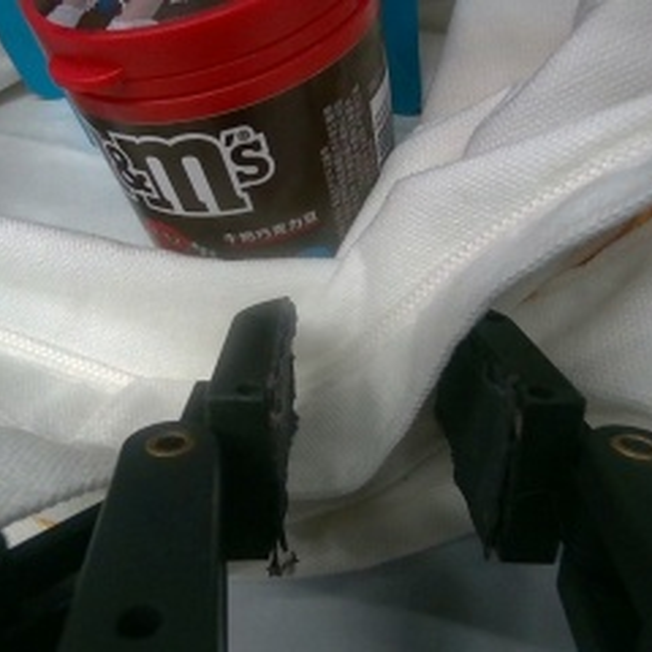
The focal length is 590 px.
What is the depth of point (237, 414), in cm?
6.5
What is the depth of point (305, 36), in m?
0.09
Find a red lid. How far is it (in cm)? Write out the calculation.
Location: (188, 69)
Opposite edges: (50, 61), (332, 61)
Span in pixels = 332 - 50 = 282 px
Physical span ≈ 4.6 cm
Depth = focal length * physical span / span in pixels = 590 * 4.6 / 282 = 9.6 cm
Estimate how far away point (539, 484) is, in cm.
6.9
